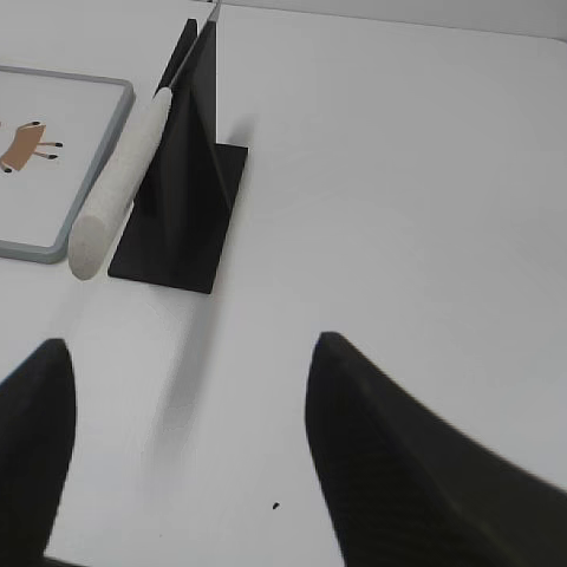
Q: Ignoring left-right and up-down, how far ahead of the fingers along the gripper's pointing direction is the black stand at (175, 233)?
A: 26.7cm
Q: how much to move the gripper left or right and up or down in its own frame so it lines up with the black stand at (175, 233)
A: left by 0.8cm, down by 7.2cm
